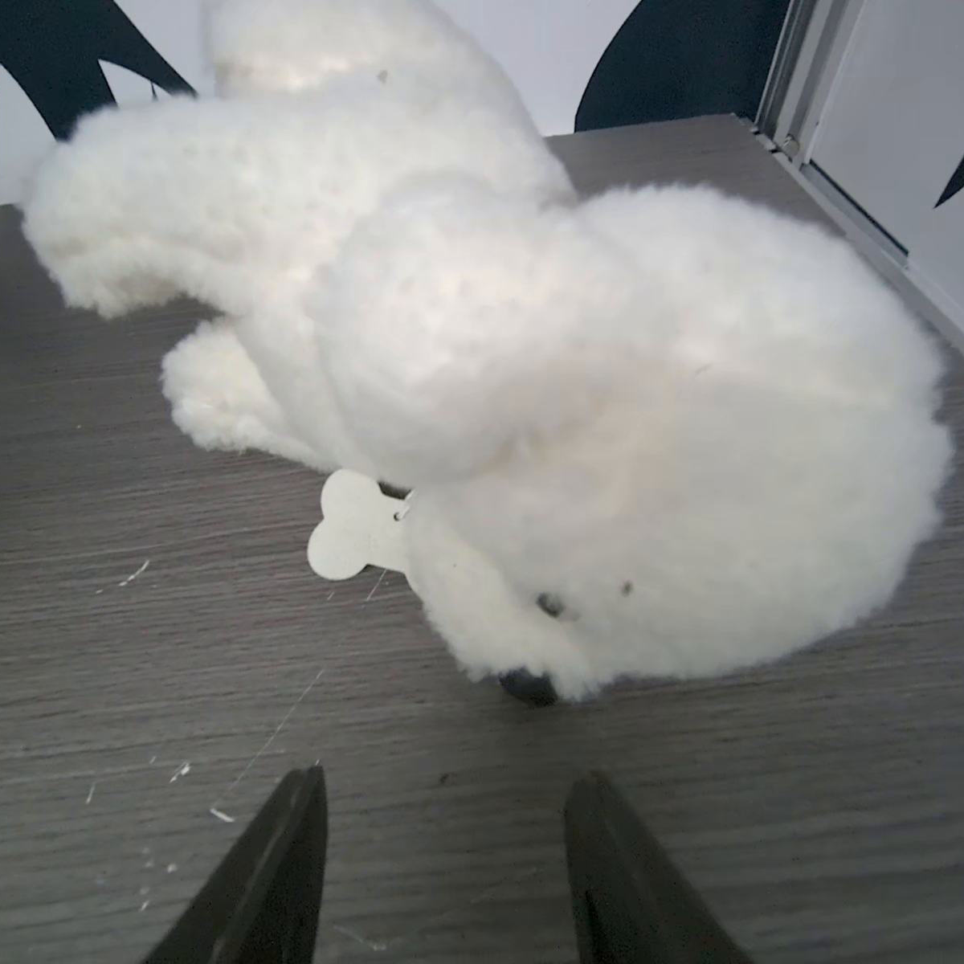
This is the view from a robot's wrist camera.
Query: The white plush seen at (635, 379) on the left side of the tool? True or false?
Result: false
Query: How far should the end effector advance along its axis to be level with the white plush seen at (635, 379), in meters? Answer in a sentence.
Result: For the fingertips to be even with the white plush seen at (635, 379), the arm must advance 0.018 meters.
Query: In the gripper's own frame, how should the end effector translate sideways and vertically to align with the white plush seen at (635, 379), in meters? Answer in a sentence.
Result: The gripper should go 0.027 meters to the right and 0.065 meters up.
